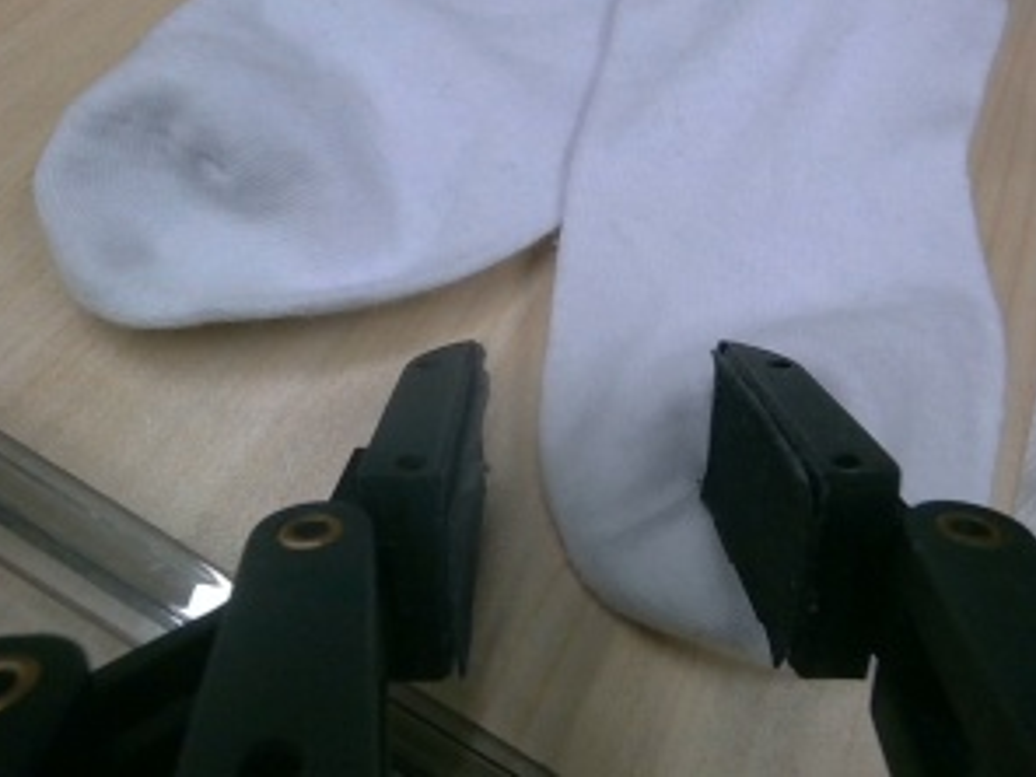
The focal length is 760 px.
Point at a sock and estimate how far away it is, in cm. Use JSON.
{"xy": [299, 166], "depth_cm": 11.9}
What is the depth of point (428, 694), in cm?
9.8
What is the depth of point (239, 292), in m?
0.111
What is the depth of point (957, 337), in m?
0.134
